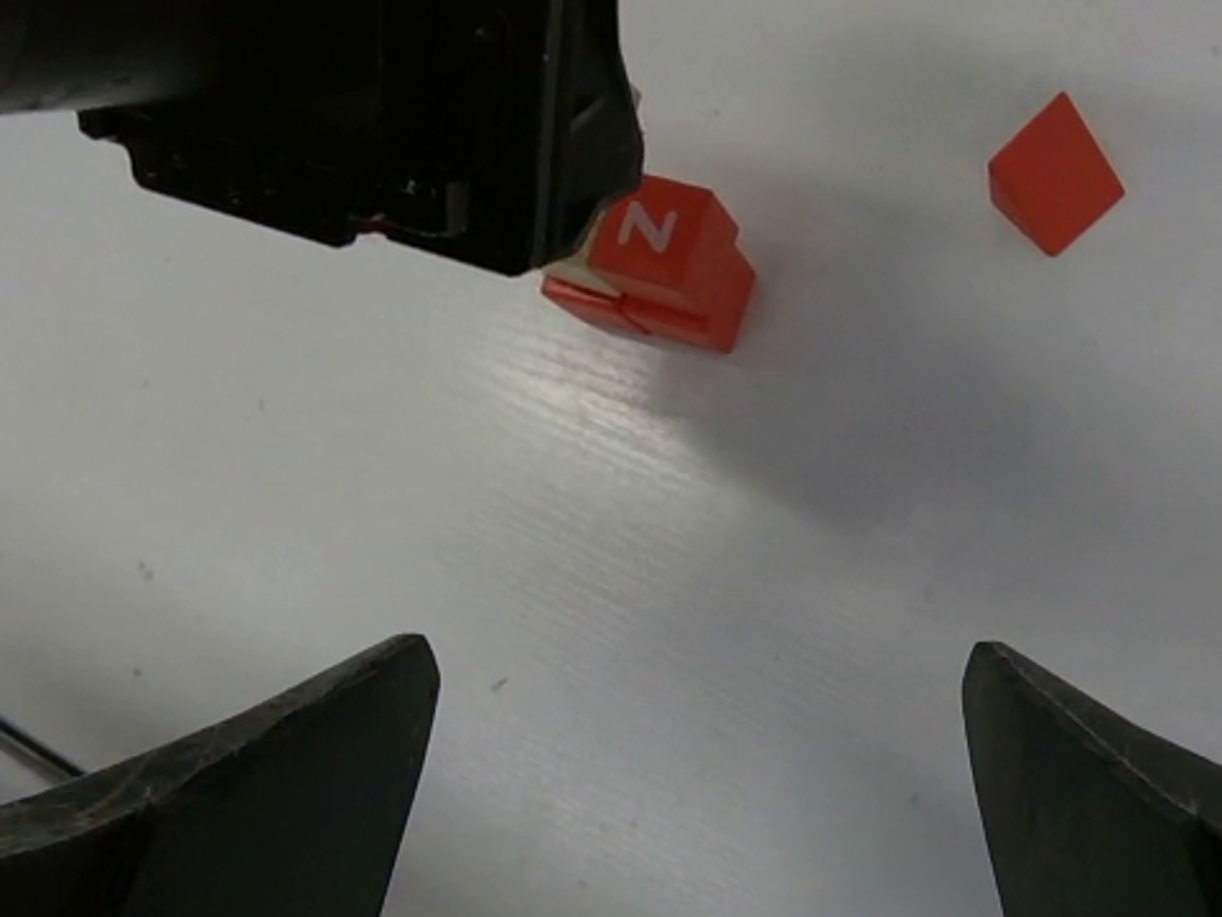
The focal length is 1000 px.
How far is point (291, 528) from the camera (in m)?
0.38
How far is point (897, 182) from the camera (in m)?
0.32
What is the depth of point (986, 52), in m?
0.32
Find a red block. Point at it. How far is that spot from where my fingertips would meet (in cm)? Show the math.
Where the fingertips would meet: pixel (693, 664), depth ~ 14.9 cm
Red block: pixel (1052, 179), depth ~ 29.5 cm
Forward = object depth - fingertip depth = 29.5 - 14.9 = 14.6 cm
Right of the fingertips ~ 10.1 cm
Down from the fingertips ~ -12.5 cm
Distance = sqrt(forward**2 + right**2 + down**2) = sqrt(14.6**2 + 10.1**2 + (-12.5)**2) = 21.7 cm
